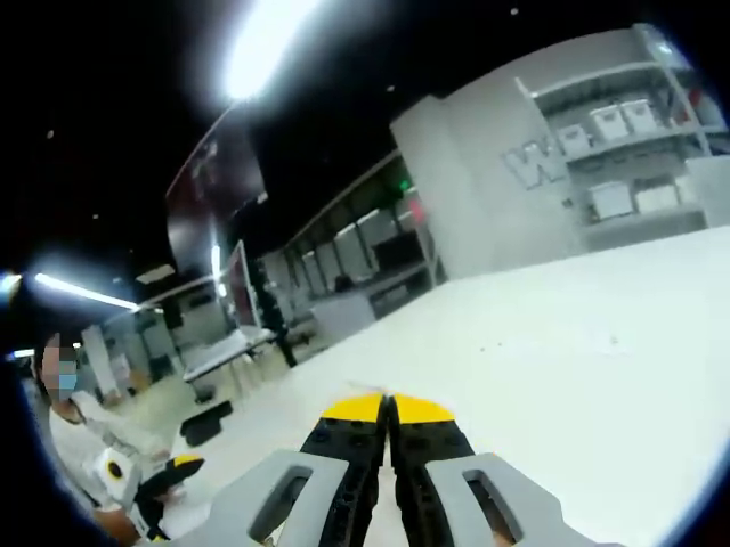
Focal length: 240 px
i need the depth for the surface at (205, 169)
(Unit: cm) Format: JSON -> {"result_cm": 51.8}
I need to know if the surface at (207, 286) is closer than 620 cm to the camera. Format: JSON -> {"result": true}
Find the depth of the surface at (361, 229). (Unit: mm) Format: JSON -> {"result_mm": 4179}
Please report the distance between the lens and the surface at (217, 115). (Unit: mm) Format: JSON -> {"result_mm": 1513}
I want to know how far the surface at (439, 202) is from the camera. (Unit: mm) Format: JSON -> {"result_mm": 2840}
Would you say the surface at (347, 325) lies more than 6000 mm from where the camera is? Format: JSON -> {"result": false}
